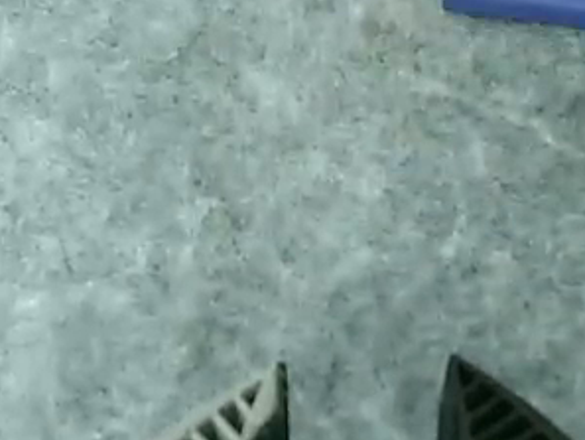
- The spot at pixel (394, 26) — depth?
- 17.9 cm
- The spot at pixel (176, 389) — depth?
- 15.9 cm
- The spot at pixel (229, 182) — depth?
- 17.2 cm
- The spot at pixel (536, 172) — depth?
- 16.4 cm
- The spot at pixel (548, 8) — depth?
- 17.0 cm
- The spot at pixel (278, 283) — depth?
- 16.4 cm
